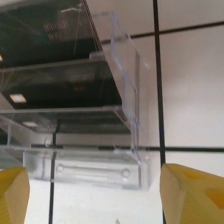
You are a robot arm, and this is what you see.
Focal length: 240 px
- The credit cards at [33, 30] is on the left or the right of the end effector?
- I'm going with left.
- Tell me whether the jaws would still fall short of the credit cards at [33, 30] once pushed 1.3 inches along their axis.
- Yes.
